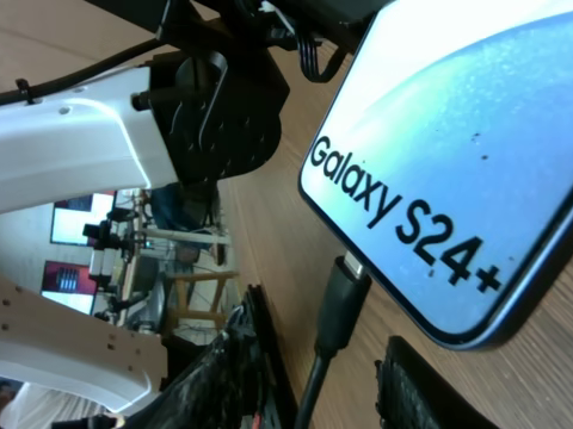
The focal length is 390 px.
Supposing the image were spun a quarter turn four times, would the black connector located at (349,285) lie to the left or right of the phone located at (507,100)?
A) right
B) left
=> B)
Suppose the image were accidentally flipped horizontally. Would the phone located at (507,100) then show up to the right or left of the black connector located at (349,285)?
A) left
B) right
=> A)
